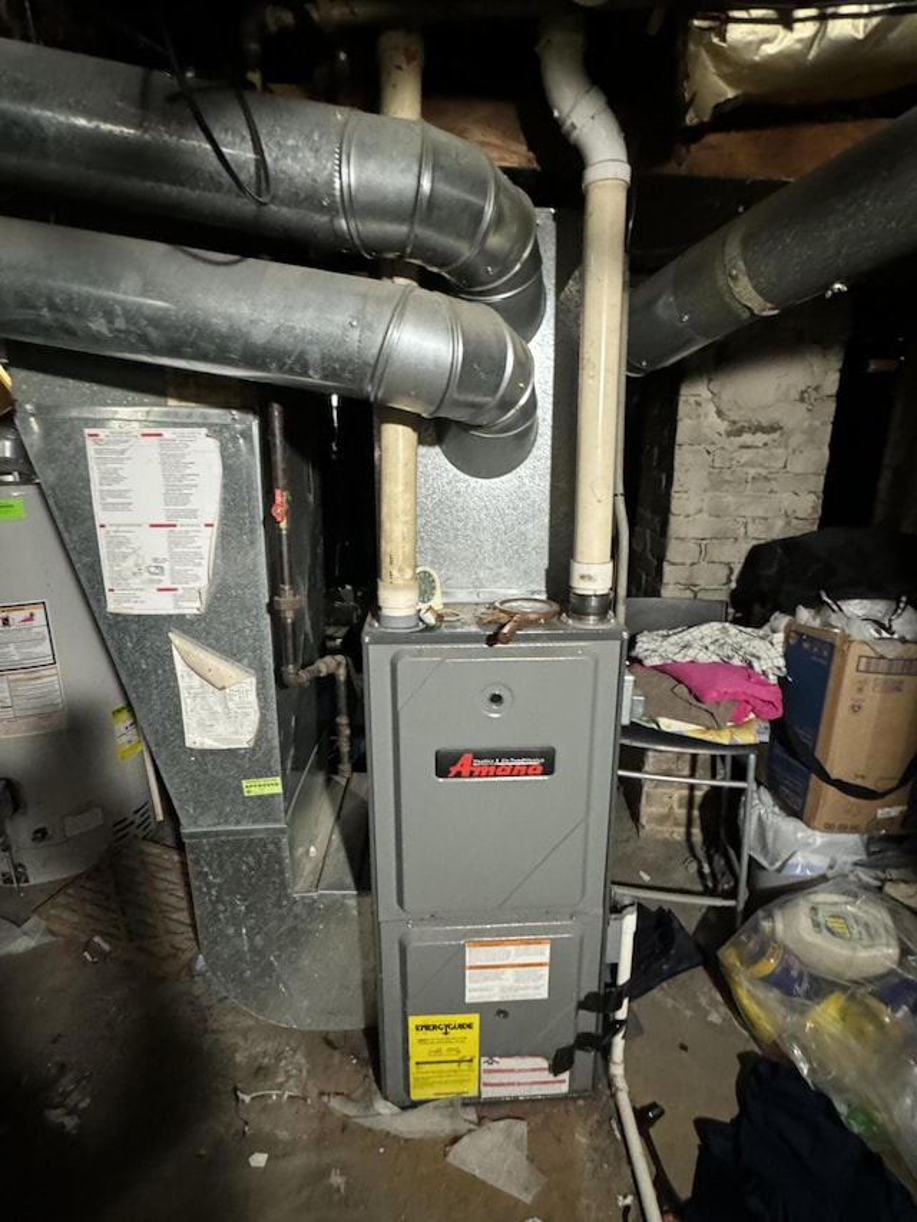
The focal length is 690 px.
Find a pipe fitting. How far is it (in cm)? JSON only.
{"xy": [581, 100], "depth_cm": 133.8}
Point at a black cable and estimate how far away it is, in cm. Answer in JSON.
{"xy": [211, 138], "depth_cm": 113.4}
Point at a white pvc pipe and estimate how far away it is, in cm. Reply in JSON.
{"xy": [399, 421], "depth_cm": 142.5}
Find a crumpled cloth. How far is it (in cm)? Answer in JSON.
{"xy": [714, 646], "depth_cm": 219.6}
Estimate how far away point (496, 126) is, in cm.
150.6
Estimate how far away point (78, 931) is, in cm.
223.0
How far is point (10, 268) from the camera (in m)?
1.21
